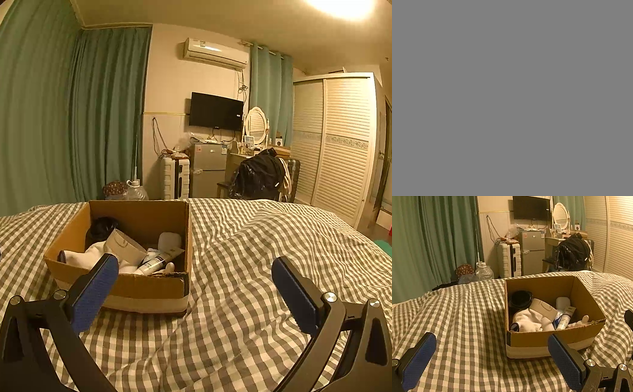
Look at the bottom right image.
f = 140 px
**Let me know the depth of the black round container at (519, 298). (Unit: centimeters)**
36.1

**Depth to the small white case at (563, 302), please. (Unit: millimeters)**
394

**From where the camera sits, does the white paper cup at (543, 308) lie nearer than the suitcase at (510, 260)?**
yes

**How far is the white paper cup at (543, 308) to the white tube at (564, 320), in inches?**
2.7

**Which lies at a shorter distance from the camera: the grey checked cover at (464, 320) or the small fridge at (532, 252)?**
grey checked cover

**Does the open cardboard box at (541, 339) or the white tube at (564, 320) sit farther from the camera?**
white tube

